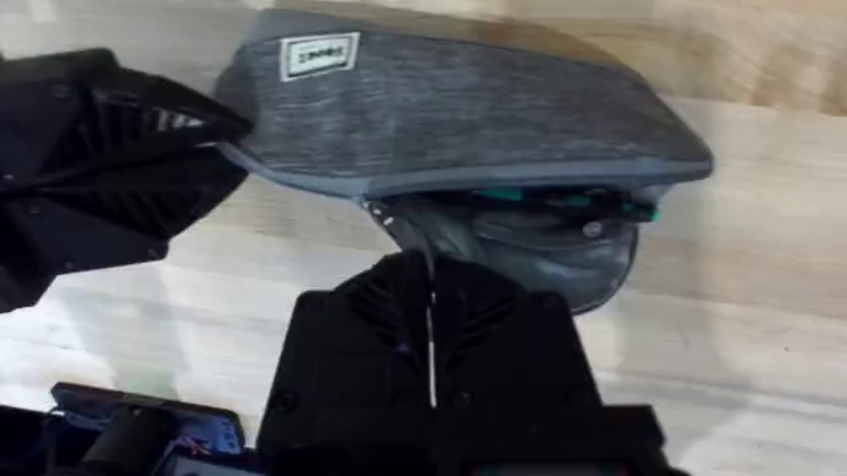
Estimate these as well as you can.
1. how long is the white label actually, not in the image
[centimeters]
3.7
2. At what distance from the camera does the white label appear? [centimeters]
22.8
